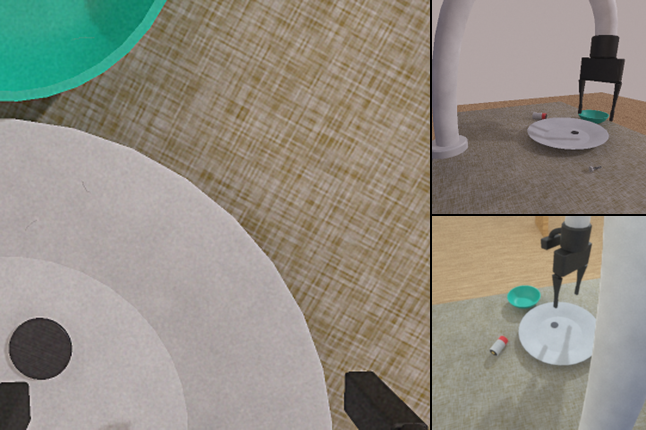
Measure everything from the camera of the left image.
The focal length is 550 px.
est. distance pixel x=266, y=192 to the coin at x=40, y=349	10 cm
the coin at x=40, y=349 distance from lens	20 cm
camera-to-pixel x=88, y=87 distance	19 cm
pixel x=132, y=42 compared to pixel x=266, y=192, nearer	Pixel x=132, y=42
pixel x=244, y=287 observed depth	19 cm
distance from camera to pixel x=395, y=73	20 cm
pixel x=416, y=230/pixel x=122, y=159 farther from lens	Pixel x=416, y=230
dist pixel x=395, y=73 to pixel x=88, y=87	11 cm
